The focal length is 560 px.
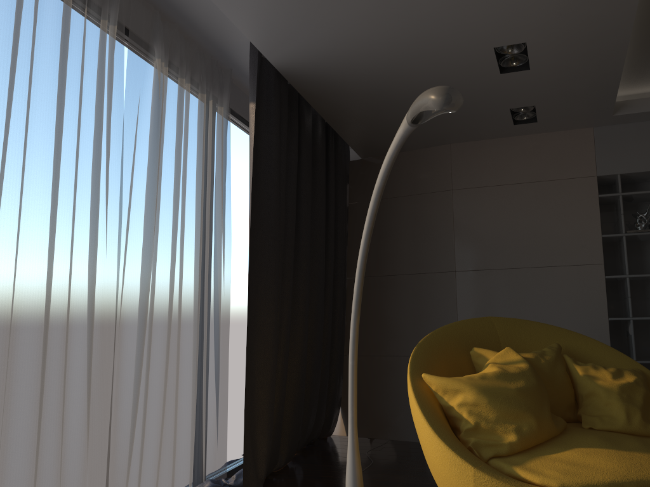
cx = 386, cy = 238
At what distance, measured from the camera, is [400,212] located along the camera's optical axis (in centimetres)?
495

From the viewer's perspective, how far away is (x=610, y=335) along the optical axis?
455 centimetres

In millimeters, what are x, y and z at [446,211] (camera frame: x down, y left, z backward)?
(-226, -512, -4752)

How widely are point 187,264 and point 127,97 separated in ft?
3.21

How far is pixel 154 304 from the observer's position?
116 inches

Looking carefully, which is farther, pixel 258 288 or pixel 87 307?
pixel 258 288

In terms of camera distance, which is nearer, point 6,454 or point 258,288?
point 6,454

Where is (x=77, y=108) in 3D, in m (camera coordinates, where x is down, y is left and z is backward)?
(-0.56, 1.34, -2.41)

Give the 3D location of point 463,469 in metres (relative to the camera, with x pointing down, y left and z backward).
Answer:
(0.89, -0.29, -2.16)

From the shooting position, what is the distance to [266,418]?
3.21m

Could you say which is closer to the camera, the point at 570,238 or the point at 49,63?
the point at 49,63

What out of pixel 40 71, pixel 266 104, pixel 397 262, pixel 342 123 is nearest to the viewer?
pixel 40 71

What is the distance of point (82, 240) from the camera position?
2.42 meters

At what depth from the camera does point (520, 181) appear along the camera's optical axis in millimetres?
4588

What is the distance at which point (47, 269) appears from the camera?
218 centimetres

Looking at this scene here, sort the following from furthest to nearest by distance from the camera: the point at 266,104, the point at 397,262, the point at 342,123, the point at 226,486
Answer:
1. the point at 397,262
2. the point at 342,123
3. the point at 266,104
4. the point at 226,486

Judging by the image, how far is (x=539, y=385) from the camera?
2.60 meters

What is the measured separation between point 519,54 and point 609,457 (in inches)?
87.9

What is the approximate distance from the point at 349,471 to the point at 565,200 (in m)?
2.75

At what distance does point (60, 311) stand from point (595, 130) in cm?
389

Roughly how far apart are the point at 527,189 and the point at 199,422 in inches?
117

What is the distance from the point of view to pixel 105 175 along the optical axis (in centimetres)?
255

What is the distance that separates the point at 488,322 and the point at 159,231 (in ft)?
6.22
